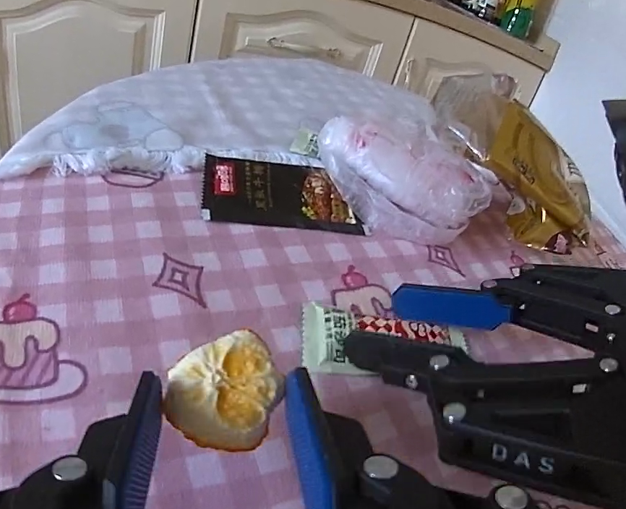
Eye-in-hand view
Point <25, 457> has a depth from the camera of 11.3 cm.
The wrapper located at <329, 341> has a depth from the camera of 19.2 cm.
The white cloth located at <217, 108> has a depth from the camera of 32.3 cm.
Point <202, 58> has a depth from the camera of 71.0 cm.
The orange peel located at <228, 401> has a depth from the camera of 11.7 cm.
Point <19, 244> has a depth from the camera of 17.6 cm.
